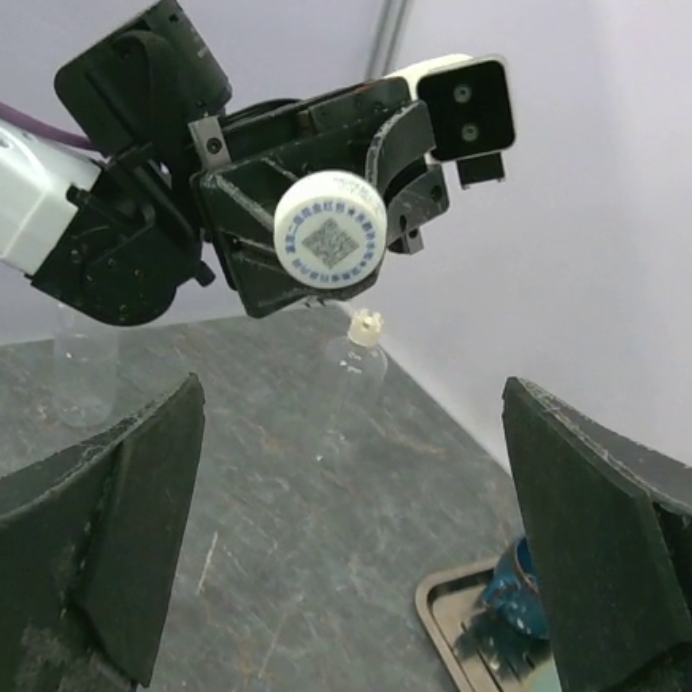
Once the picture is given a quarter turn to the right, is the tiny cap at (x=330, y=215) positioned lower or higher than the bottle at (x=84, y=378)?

lower

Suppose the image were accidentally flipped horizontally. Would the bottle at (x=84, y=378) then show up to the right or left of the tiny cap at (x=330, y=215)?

right

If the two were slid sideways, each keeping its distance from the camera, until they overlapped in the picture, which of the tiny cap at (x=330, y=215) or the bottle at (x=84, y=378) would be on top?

the tiny cap

